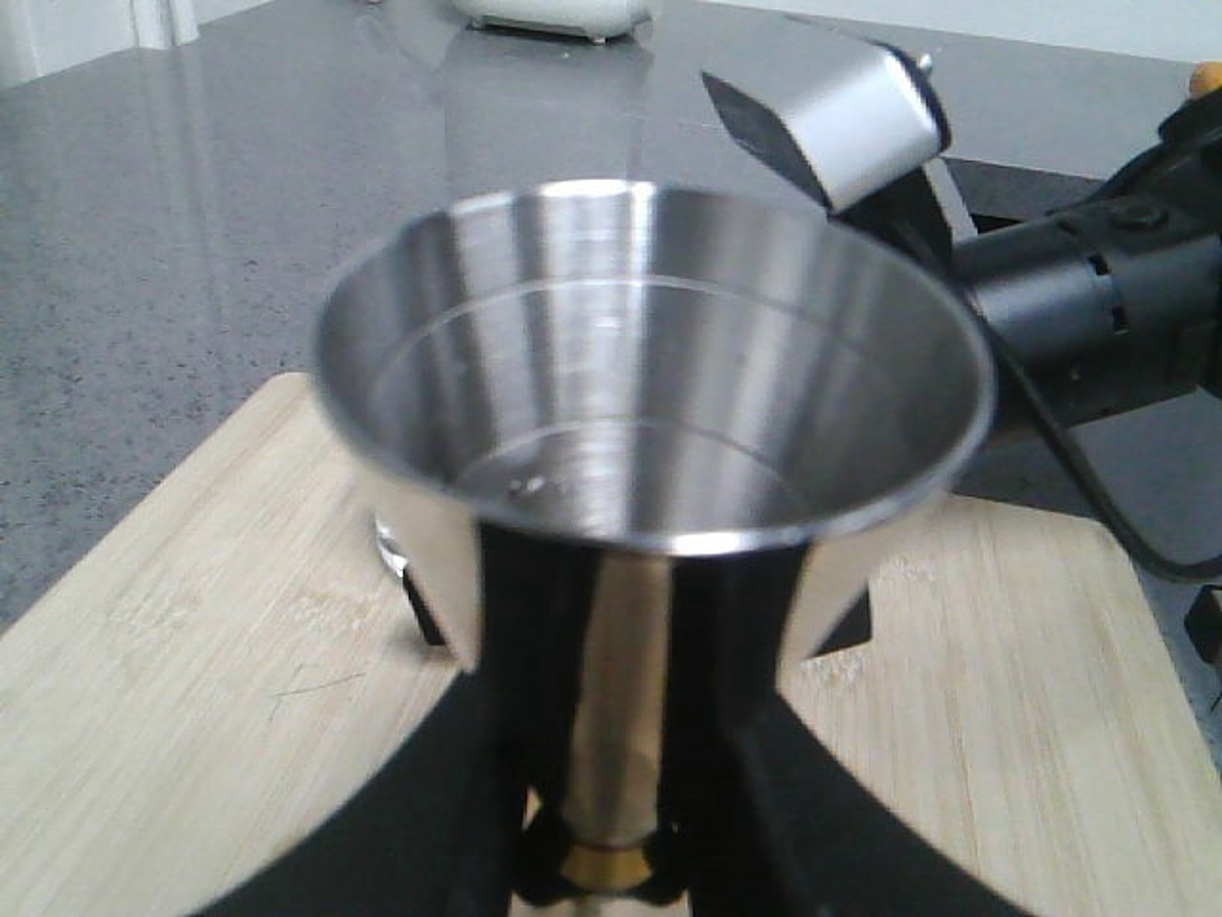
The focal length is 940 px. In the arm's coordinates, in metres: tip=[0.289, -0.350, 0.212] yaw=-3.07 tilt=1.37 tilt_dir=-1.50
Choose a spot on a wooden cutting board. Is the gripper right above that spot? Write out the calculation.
Wooden cutting board: at (226, 667)
Spot straight below the gripper: (609, 688)
Gap right in the picture ≈ -0.083 m
Gap up in the picture ≈ 0.072 m
Picture right, in the arm's axes = (cos(yaw), sin(yaw)) = (cos(-3.07), sin(-3.07)) = (-0.997, -0.072)
Picture up, in the arm's axes = (-sin(yaw), cos(yaw)) = (0.072, -0.997)
Move = gap right * picture right + gap up * picture up = -0.083 * (-0.997, -0.072) + 0.072 * (0.072, -0.997) = (0.088, -0.066) m
New position = tip + move = (0.289, -0.350) + (0.088, -0.066) = (0.377, -0.416) m
Length of the move = sqrt(0.088^2 + (-0.066)^2) = 0.110 m
Lined up (within 0.02 m)? 0.110 >= 0.02, so no
